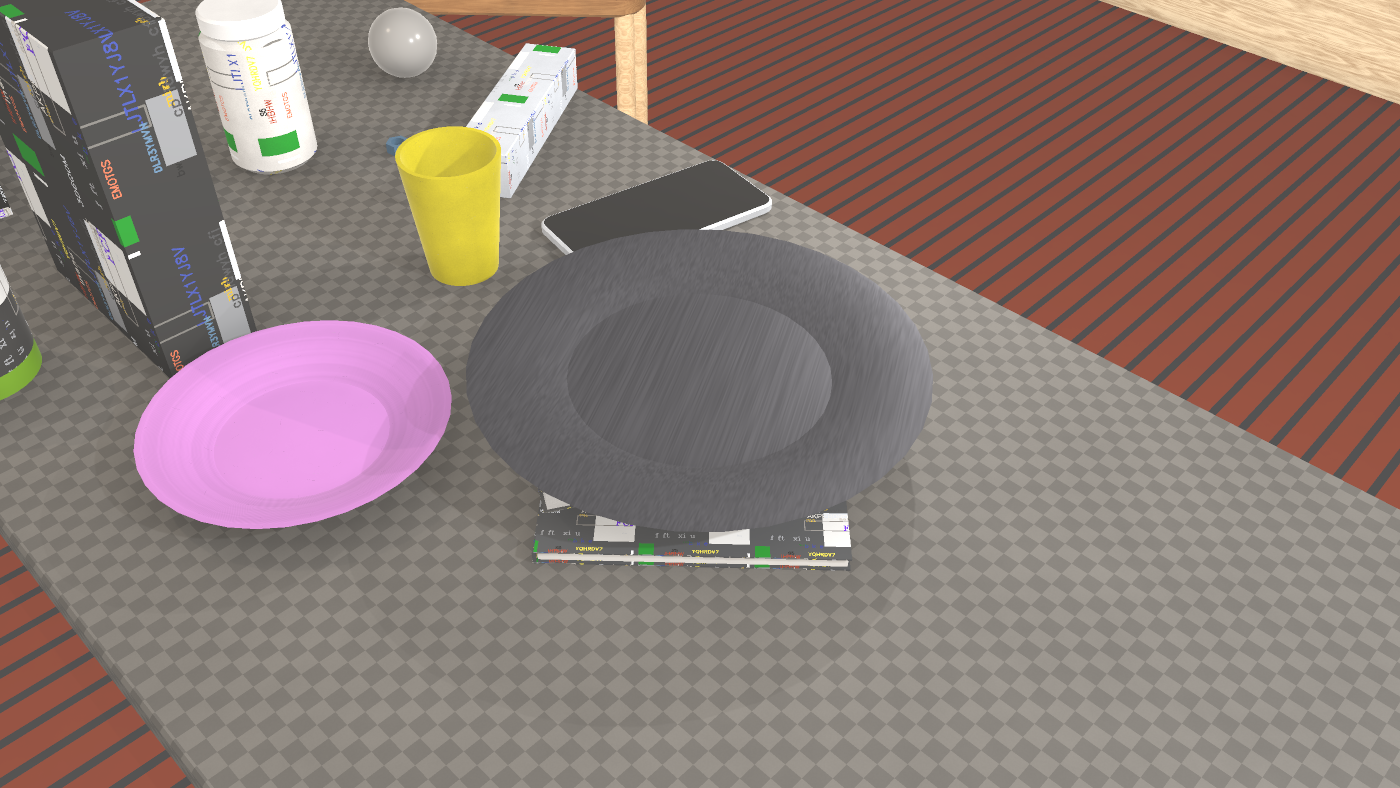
The depth of the cup at <454, 202> is 0.75 meters.
By my estimate, the box at <119, 173> is 0.63 meters from the camera.
Of point <909, 108> and the plate at <699, 380>, the one in front from the camera's view is the plate at <699, 380>.
From the lens, the ball at <402, 42> is about 0.99 meters away.
Point <64, 694> sits 1.32 meters from the camera.
In the real scene, the box at <119, 173> and the ball at <402, 42> are separated by 0.40 meters, point to point.
Point <1031, 207> is at a depth of 2.10 meters.
In this photo, of point <92, 771> and point <778, 522>, the one closer to the camera is point <778, 522>.
